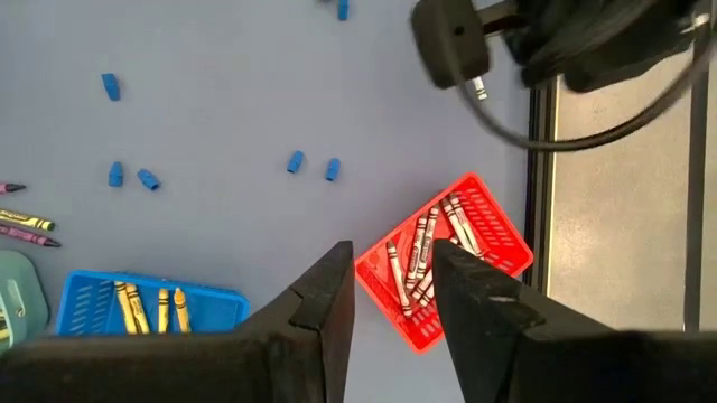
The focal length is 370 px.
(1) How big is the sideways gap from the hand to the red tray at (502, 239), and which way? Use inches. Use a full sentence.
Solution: The TCP must translate sideways to align with the red tray at (502, 239), by 5.5 inches right.
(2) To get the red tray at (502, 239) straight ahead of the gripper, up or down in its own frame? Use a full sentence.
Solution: In the tool frame, the vertical direction toward the red tray at (502, 239) is down.
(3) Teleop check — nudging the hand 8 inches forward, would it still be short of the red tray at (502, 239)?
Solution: yes
